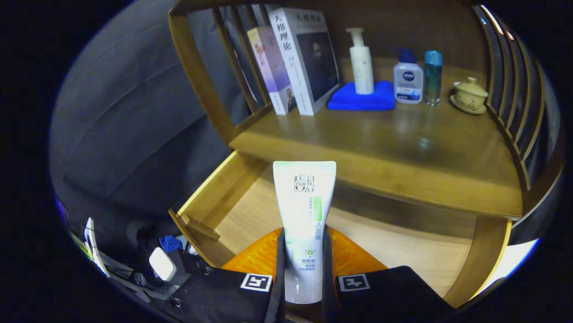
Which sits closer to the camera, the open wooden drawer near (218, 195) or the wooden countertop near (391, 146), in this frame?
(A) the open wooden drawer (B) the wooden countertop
(B) the wooden countertop
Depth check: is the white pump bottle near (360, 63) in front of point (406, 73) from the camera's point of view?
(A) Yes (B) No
(B) No
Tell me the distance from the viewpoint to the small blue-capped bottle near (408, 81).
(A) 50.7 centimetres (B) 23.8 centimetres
(B) 23.8 centimetres
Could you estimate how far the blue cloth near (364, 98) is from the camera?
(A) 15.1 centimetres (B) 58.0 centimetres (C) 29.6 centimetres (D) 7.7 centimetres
(C) 29.6 centimetres
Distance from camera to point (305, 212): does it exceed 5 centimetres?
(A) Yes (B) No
(A) Yes
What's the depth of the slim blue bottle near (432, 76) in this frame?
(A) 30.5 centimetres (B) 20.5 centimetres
(B) 20.5 centimetres
